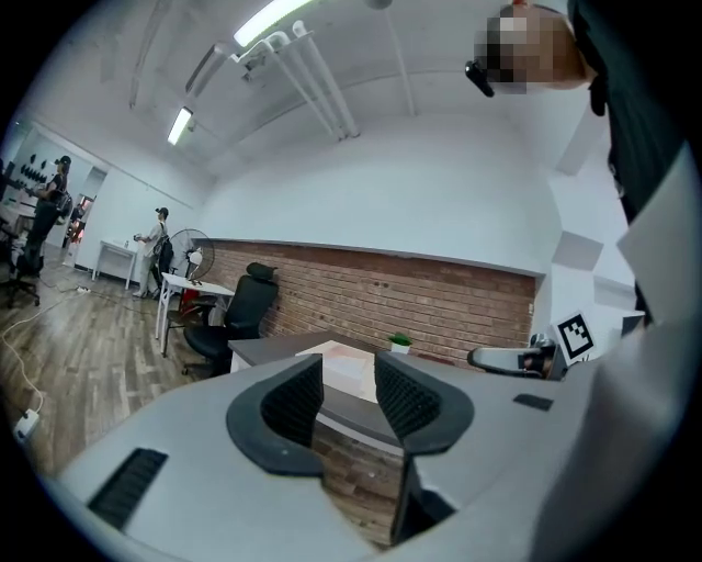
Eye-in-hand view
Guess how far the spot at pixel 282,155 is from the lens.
about 203.9cm

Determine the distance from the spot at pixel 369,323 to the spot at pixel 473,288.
about 77.5cm

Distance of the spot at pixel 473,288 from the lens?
about 97.0cm

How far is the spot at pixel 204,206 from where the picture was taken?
about 304.5cm

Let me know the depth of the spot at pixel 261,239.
about 170.2cm

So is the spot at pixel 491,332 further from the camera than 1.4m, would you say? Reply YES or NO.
NO

